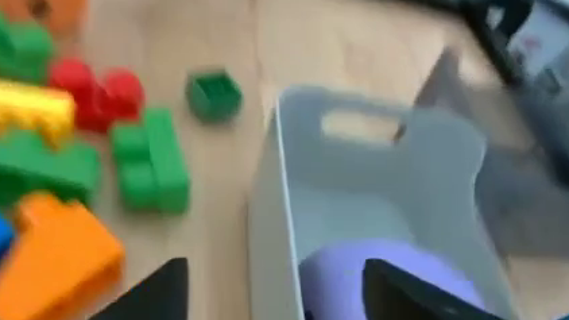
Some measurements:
end effector tip to the green brick seen at 15,166 distance (m): 0.177
the orange brick seen at 61,269 depth (from camera) (m): 0.201
left or right the orange brick seen at 61,269: left
